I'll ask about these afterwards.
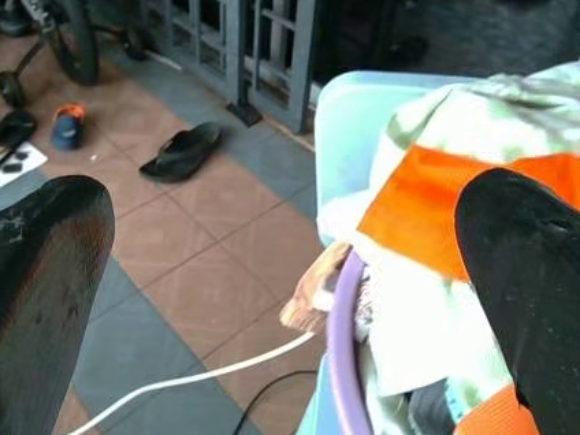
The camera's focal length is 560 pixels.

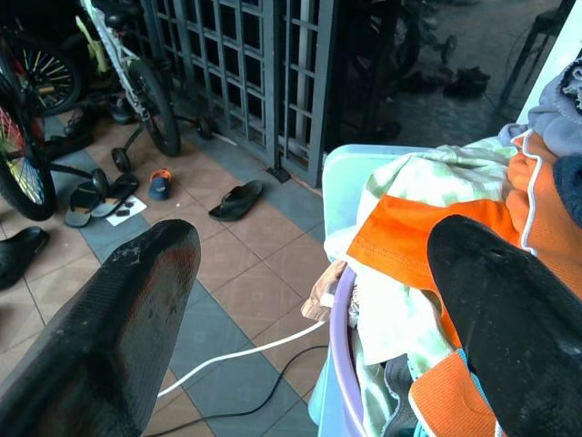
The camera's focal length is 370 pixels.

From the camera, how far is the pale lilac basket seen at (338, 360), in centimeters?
29.7 cm

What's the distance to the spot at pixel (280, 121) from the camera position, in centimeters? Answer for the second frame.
129.3 cm

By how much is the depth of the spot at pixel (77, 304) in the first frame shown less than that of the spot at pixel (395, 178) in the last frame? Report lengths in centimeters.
22.4 cm

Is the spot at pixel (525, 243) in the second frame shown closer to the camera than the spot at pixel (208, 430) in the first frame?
Yes

